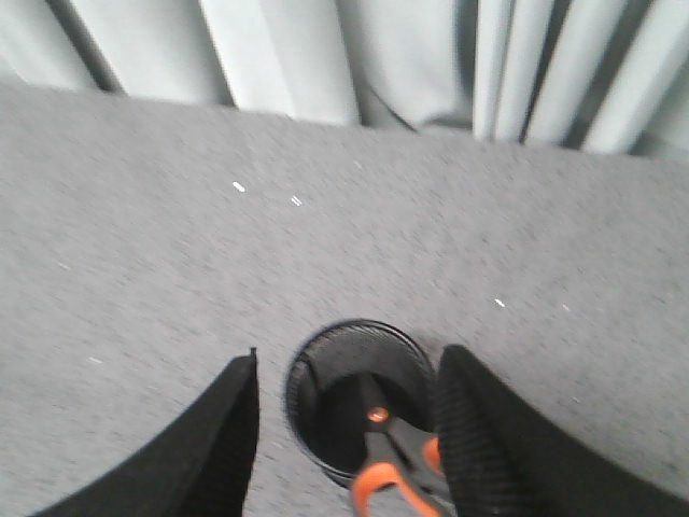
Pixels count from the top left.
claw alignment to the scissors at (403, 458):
2.8cm right, 12.2cm down.
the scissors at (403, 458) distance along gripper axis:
11.4cm.
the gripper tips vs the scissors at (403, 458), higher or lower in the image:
Higher.
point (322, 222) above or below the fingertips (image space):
Above.
